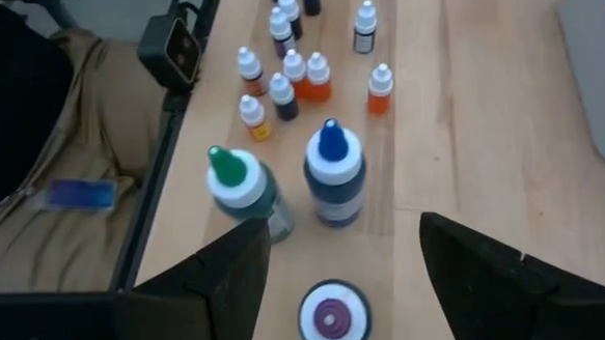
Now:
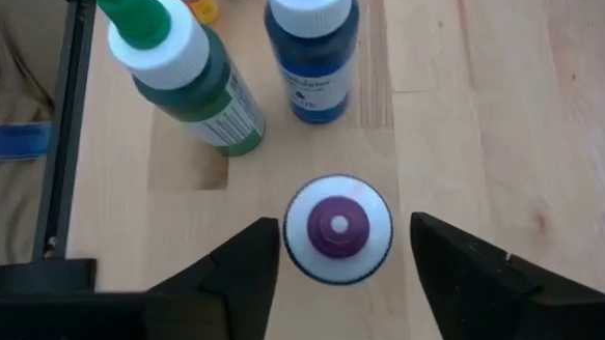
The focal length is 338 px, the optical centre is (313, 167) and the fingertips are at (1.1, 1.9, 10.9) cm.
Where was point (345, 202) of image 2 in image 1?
[337, 303]
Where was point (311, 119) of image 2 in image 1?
[330, 224]
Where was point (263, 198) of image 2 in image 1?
[285, 280]
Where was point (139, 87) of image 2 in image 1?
[218, 205]
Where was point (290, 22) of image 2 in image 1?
[319, 176]
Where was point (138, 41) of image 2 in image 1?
[226, 183]
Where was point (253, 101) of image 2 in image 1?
[287, 206]
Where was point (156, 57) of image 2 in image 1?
[234, 192]
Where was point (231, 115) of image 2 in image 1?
[273, 220]
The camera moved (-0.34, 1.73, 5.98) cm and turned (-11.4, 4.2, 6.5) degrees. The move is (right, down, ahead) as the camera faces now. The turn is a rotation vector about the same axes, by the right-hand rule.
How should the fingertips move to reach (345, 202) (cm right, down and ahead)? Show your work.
Same point in image 1: (337, 303)
Lens distortion: small
With the camera's turn undone = (337, 303) rotated by (11.4, -4.2, -6.5) degrees = (322, 228)
Parallax in y = 228 - 202 = 26 px
Pixels from centre = 228 - 167 = 61 px
Depth = (focal length * move down - pixels from centre * move ahead) / parallax = (338 * 1.73 - 61 * 5.98) / 26 = (584.74 - 364.78) / 26 = 219.96 / 26 = 8.5 cm
Right of the camera = (x - centre x) * depth / focal length = (345 - 313) * 8.5 / 338 = 0.8 cm
Down from the camera = (y - centre y) * depth / focal length = (202 - 167) * 8.5 / 338 = 0.9 cm
From the fingertips = (right, down, depth) - fingertips = (0.8, 0.9, 8.5) - (1.1, 1.9, 10.9) = (-0.3, -1.0, -2.4) cm
Would the fingertips close on that exact spot? maybe
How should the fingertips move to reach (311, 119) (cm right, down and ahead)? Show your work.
Same point in image 1: (330, 224)
Lens distortion: small
With the camera's turn undone = (330, 224) rotated by (11.4, -4.2, -6.5) degrees = (308, 155)
Parallax in y = 155 - 119 = 36 px
Pixels from centre = 155 - 167 = -12 px
Depth = (focal length * move down - pixels from centre * move ahead) / parallax = (338 * 1.73 - (-12) * 5.98) / 36 = (584.74 - (-71.76)) / 36 = 656.5 / 36 = 18.2 cm
Right of the camera = (x - centre x) * depth / focal length = (311 - 313) * 18.2 / 338 = -0.1 cm
Down from the camera = (y - centre y) * depth / focal length = (119 - 167) * 18.2 / 338 = -2.6 cm
From the fingertips = (right, down, depth) - fingertips = (-0.1, -2.6, 18.2) - (1.1, 1.9, 10.9) = (-1.2, -4.5, 7.3) cm
Would the fingertips close on that exact spot? no
